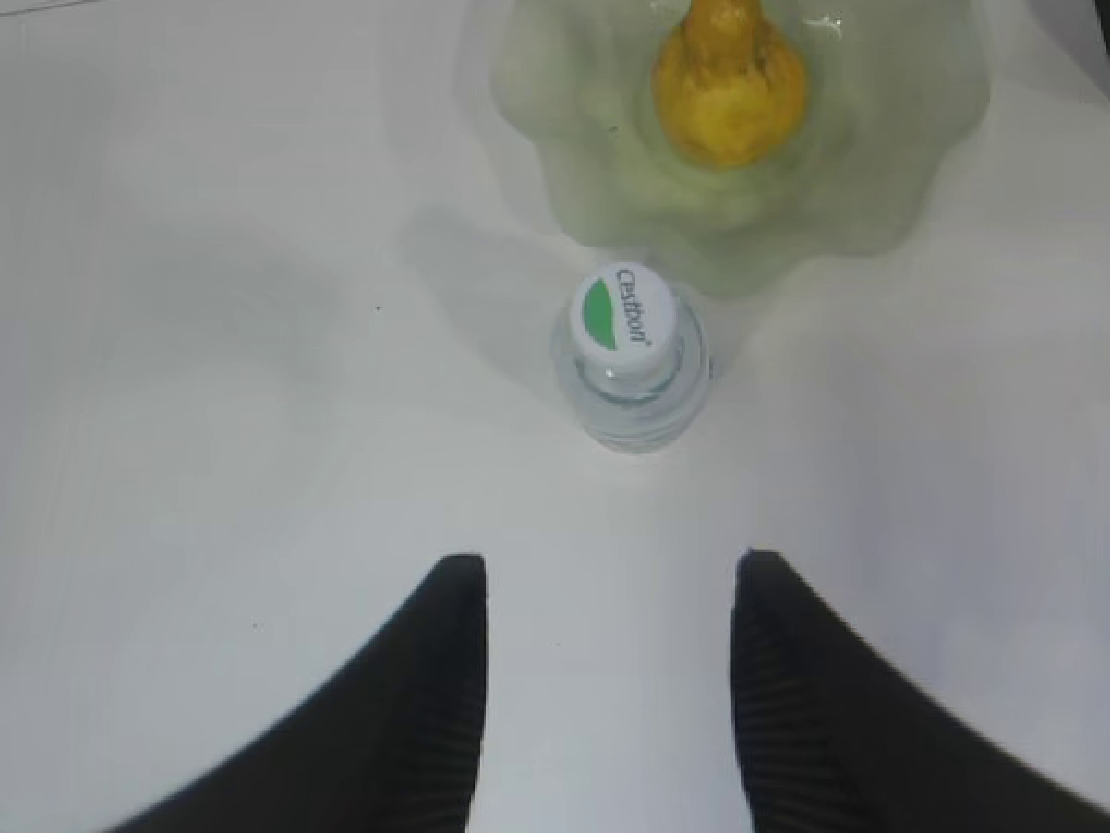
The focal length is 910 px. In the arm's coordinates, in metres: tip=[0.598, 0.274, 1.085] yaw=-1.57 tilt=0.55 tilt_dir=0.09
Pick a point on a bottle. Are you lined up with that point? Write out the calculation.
Bottle: at (630, 340)
Spot straight below the gripper: (634, 563)
Gap right in the image ≈ 0.001 m
Gap up in the image ≈ 0.067 m
Image right, in the arm's axes = (cos(yaw), sin(yaw)) = (cos(-1.57), sin(-1.57)) = (0.001, -1.000)
Image up, in the arm's axes = (-sin(yaw), cos(yaw)) = (1.000, 0.001)
Move = gap right * image right + gap up * image up = 0.001 * (0.001, -1.000) + 0.067 * (1.000, 0.001) = (0.067, -0.001) m
Target = tip + move = (0.598, 0.274) + (0.067, -0.001) = (0.665, 0.273) m
Length of the move = sqrt(0.067^2 + (-0.001)^2) = 0.067 m
Lined up (within 0.02 m)? 0.067 >= 0.02, so no
